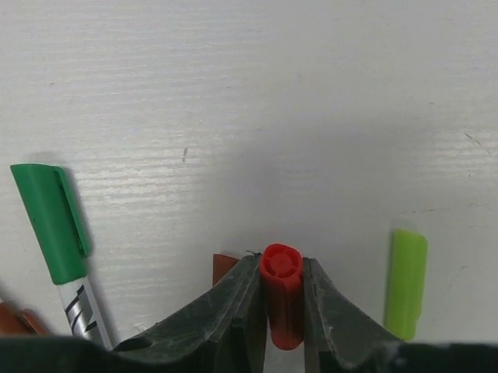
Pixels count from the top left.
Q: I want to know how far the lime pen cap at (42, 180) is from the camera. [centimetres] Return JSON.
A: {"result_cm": 13.7}
